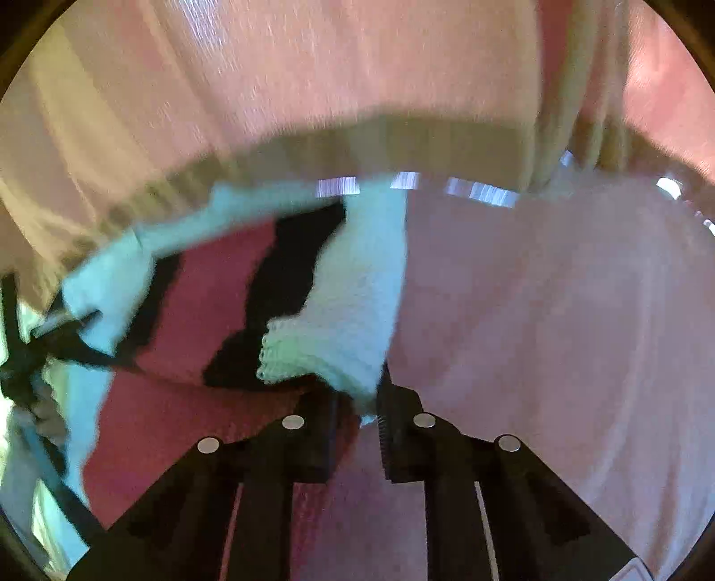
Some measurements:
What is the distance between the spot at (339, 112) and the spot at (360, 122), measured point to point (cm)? about 1.8 cm
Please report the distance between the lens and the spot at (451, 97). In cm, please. about 14.7 cm
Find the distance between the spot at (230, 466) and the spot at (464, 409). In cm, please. about 11.5 cm
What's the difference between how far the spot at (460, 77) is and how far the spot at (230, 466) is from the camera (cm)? about 6.8 cm
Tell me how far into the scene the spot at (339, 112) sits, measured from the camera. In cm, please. about 16.7 cm
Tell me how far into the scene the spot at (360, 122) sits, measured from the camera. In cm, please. about 17.6 cm
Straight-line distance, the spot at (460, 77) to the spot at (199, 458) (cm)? about 24.0 cm
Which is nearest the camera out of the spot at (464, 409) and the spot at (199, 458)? the spot at (199, 458)
